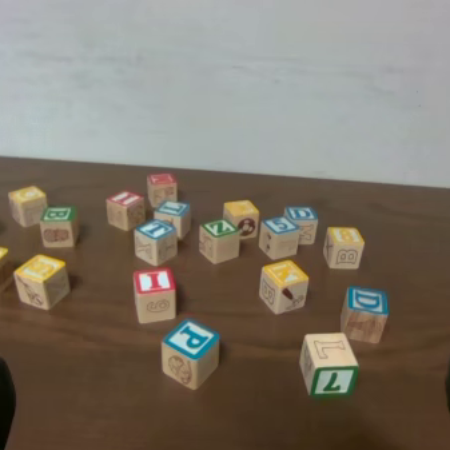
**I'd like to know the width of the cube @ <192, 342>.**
Around 1.6 inches.

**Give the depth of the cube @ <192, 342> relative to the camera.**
Around 11.5 inches.

